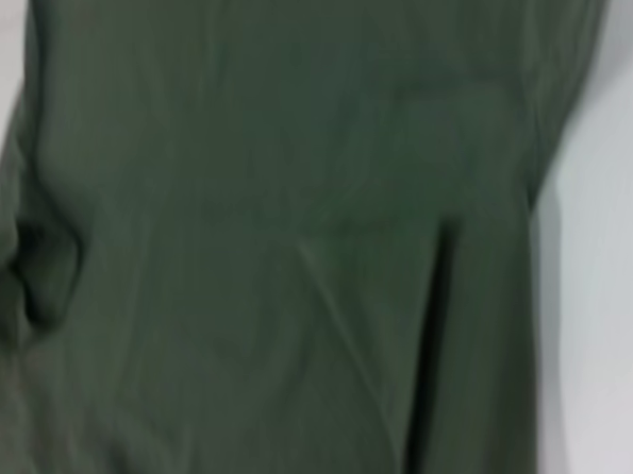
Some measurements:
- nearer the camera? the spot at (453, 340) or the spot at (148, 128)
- the spot at (453, 340)
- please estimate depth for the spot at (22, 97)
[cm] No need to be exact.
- roughly 54 cm
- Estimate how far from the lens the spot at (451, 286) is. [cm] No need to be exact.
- roughly 29 cm
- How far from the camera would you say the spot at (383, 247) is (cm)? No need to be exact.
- roughly 32 cm
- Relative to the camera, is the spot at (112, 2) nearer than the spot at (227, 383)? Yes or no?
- no
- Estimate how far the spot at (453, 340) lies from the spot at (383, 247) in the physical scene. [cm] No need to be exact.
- roughly 6 cm
